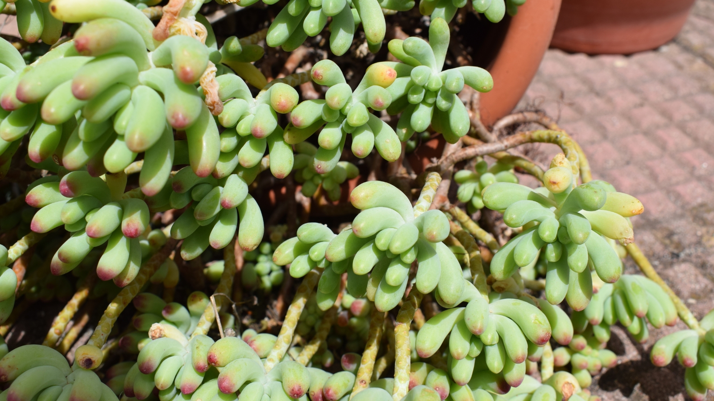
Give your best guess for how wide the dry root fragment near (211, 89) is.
5 mm

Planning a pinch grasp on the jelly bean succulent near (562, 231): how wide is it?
60 mm

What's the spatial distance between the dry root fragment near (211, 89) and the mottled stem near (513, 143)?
157 mm

